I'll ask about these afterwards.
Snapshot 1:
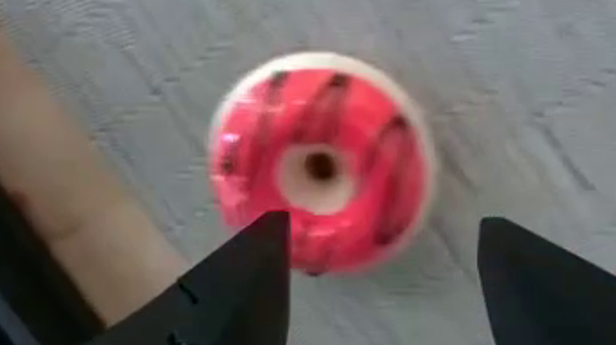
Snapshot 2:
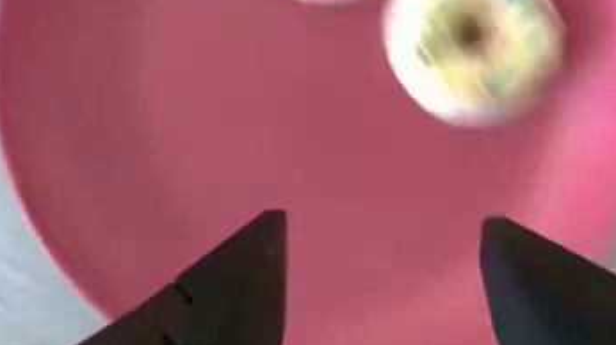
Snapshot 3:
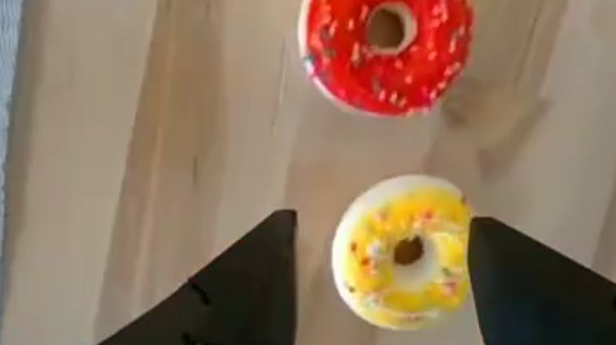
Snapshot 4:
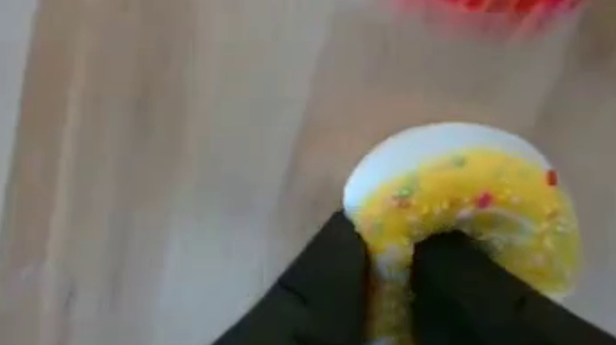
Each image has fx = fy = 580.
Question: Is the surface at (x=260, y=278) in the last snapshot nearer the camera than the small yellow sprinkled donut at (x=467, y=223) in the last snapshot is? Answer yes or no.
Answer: No.

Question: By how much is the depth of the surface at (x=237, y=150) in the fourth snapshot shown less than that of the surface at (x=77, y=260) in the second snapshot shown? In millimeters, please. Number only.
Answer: 84

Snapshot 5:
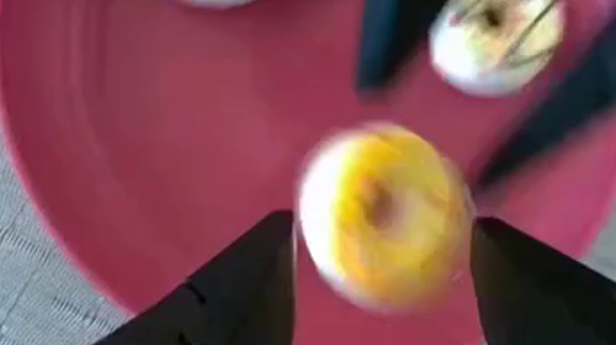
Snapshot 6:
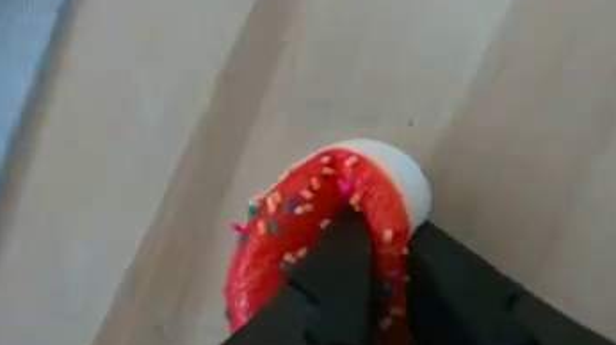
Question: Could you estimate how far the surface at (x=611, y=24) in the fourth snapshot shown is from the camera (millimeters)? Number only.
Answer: 111

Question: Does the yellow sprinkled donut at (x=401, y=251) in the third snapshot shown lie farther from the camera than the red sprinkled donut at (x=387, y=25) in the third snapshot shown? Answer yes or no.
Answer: Yes.

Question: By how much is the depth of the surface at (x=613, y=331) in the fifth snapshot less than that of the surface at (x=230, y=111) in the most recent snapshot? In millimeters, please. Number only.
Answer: 58

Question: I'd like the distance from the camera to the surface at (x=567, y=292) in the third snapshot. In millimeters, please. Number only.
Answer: 72

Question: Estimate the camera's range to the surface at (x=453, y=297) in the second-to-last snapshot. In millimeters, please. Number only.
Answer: 187

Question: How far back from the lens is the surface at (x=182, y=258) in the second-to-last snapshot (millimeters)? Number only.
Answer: 176

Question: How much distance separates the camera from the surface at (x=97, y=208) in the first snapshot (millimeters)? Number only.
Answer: 162

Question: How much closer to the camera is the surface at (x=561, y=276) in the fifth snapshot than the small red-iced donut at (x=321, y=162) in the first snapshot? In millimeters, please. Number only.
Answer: 51

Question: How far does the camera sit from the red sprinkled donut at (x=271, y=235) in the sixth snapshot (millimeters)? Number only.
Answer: 99

